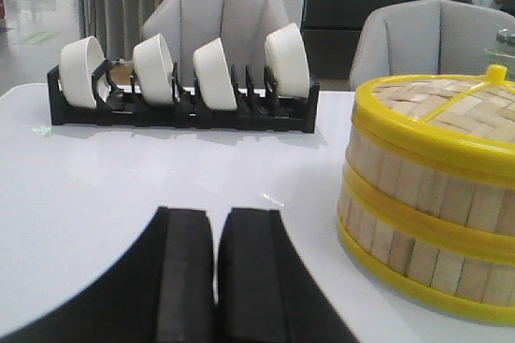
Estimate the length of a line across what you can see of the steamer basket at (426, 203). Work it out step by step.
Actual size: about 19.5 cm
Opposite edges: (426, 76), (426, 301)
Apparent size = 301 - 76 = 225 px
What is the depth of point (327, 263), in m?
0.415
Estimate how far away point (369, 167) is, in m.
0.389
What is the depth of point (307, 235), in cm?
45.4
